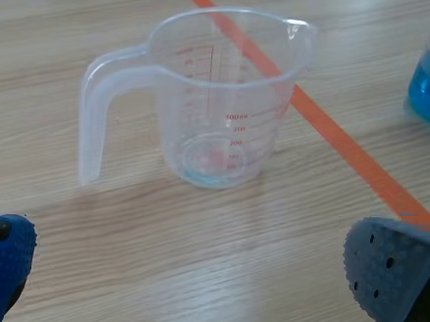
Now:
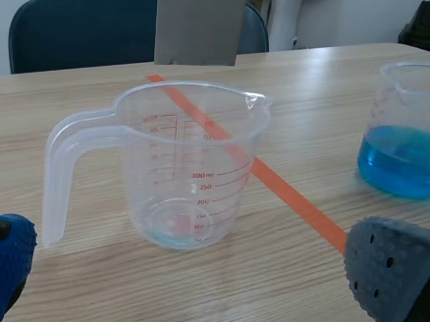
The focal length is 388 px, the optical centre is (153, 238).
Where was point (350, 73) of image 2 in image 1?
out of view
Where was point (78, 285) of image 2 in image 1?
[114, 222]
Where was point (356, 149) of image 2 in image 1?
[409, 74]
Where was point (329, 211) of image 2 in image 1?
[369, 146]
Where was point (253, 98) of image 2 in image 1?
[295, 28]
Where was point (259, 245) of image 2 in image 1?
[292, 183]
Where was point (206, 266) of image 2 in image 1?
[237, 204]
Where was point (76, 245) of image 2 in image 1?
[111, 183]
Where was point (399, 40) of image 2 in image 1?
out of view
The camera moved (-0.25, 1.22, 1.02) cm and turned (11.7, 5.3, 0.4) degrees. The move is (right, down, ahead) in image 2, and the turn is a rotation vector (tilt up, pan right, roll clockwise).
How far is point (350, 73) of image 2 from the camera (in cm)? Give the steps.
In image 1: out of view, so can't triangulate
Estimated depth ≈ 59.2 cm
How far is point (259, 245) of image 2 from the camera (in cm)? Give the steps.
In image 1: (292, 183)
Lens distortion: small
Without the rotation = (292, 183) rotated by (-11.7, -5.3, -0.4) degrees = (252, 262)
Shift in y = 262 - 245 = 17 px
Pixels from centre = 262 - 238 = 24 px
Depth = (focal length · move down - pixels from centre · move ahead) / shift = (388 · 1.22 - 24 · 1.02) / 17 = (473.36 - 24.48) / 17 = 448.88 / 17 = 26.4 cm
